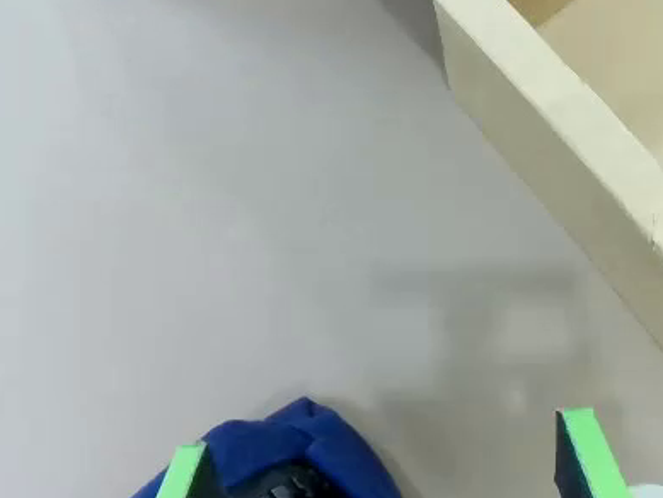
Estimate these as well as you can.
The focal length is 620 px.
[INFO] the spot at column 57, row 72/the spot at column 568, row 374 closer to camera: the spot at column 568, row 374
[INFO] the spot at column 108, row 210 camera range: 28.3 cm
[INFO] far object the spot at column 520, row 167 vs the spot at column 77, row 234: the spot at column 77, row 234
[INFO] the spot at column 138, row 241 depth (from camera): 27.7 cm
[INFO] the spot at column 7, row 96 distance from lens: 30.9 cm
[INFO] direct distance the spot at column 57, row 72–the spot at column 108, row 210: 8.9 cm
